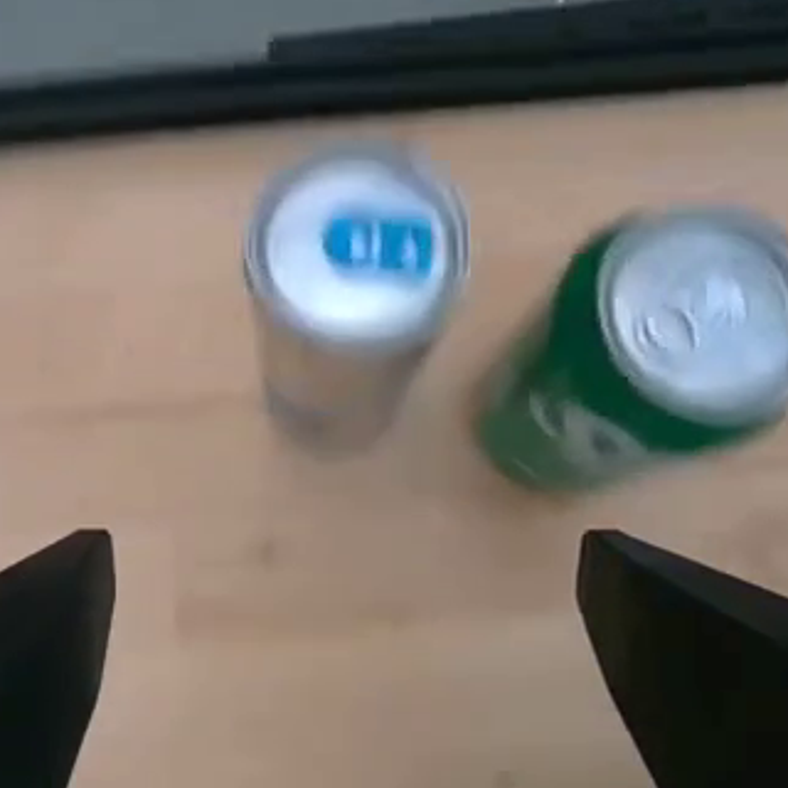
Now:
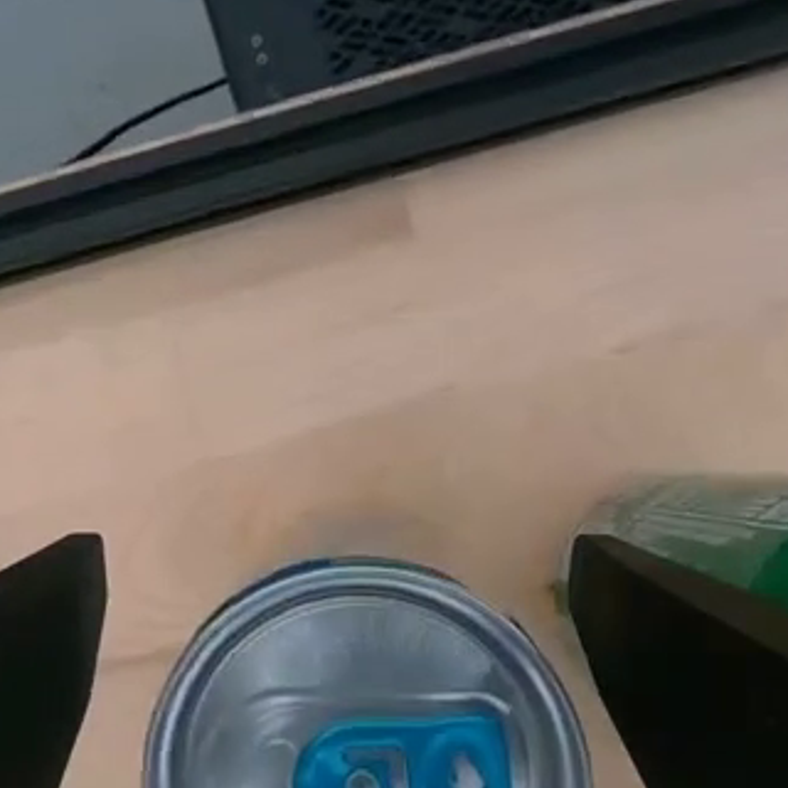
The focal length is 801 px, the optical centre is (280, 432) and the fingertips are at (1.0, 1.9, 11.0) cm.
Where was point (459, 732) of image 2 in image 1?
[409, 222]
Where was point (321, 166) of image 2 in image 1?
[361, 92]
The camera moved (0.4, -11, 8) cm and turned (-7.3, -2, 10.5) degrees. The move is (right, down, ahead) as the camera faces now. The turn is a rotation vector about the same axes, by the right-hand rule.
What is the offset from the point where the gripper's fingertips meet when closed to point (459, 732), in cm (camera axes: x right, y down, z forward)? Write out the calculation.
Same point in image 1: (409, 222)
Lens distortion: small
Corrected for the turn = (409, 222) rotated by (7.3, 2, -10.5) degrees = (392, 83)
Disparity in y = 83 - 732 = -649 px
Pixels from centre = 83 - 432 = -349 px
Depth = (focal length * move down - pixels from centre * move ahead) / disparity = (801 * (-11) - (-349) * 8) / (-649) = (-8811 - (-2792)) / (-649) = -6019 / (-649) = 9.3 cm
Right of the camera = (x - centre x) * depth / focal length = (459 - 280) * 9.3 / 801 = 2.1 cm
Down from the camera = (y - centre y) * depth / focal length = (732 - 432) * 9.3 / 801 = 3.5 cm
From the fingertips = (right, down, depth) - fingertips = (2.1, 3.5, 9.3) - (1.0, 1.9, 11.0) = (1.1, 1.6, -1.7) cm
Would the fingertips close on that exact spot? yes
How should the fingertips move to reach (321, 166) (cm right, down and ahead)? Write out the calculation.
Same point in image 1: (361, 92)
Lens distortion: small
Corrected for the turn = (361, 92) rotated by (7.3, 2, -10.5) degrees = (318, -49)
Disparity in y = -49 - 166 = -215 px
Pixels from centre = -49 - 432 = -481 px
Depth = (focal length * move down - pixels from centre * move ahead) / disparity = (801 * (-11) - (-481) * 8) / (-215) = (-8811 - (-3848)) / (-215) = -4963 / (-215) = 23.1 cm
Right of the camera = (x - centre x) * depth / focal length = (321 - 280) * 23.1 / 801 = 1.2 cm
Down from the camera = (y - centre y) * depth / focal length = (166 - 432) * 23.1 / 801 = -7.7 cm
From the fingertips = (right, down, depth) - fingertips = (1.2, -7.7, 23.1) - (1.0, 1.9, 11.0) = (0.2, -9.6, 12.1) cm
Would the fingertips close on that exact spot? no
